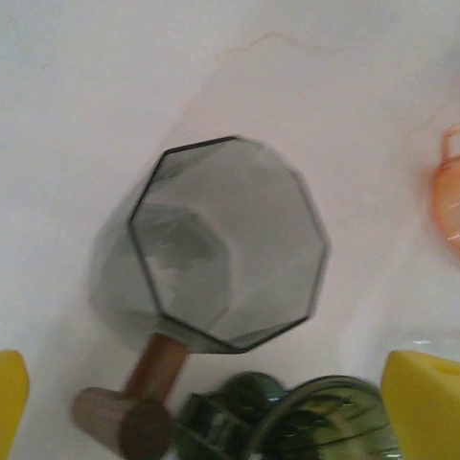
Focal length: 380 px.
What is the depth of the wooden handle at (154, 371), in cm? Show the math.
Real size ≈ 1.5 cm
Edges: (137, 362), (174, 381)
Apparent size = √((174 - 137)² + (381 - 362)²) = 42 px
Depth = focal length · real size / apparent size = 380 · 1.5 / 42 = 13.6 cm
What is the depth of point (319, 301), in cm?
26.2
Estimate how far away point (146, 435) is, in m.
0.115
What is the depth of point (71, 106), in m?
0.231
